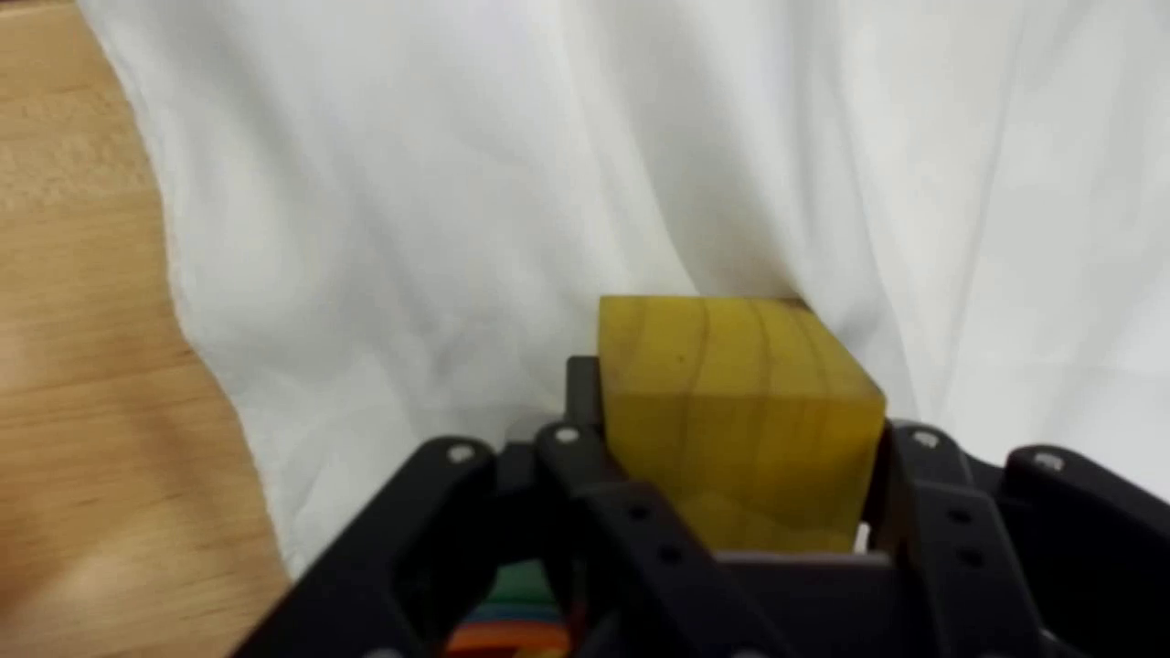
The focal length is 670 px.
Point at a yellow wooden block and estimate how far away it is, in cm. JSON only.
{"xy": [730, 439], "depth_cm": 13.0}
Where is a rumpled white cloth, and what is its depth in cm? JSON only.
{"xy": [366, 228], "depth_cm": 17.7}
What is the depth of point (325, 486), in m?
0.193
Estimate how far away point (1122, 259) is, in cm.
21.6
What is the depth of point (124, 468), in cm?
19.0
